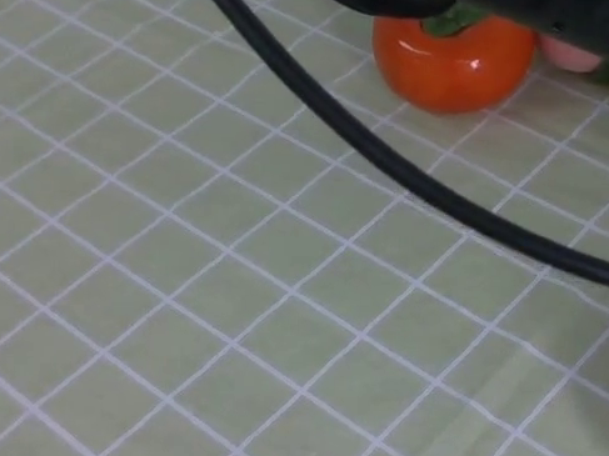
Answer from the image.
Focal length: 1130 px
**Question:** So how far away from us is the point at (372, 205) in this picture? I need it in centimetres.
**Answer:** 61.5 cm.

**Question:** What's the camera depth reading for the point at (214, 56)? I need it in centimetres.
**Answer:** 74.0 cm.

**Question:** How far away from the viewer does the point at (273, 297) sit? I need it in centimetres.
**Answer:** 58.5 cm.

